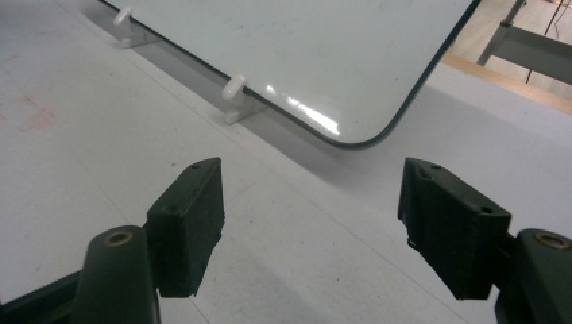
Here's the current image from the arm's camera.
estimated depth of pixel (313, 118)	206 millimeters
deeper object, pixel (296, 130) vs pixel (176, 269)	pixel (296, 130)
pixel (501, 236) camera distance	67 millimeters
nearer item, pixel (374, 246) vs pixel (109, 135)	pixel (374, 246)
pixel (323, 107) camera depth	205 millimeters
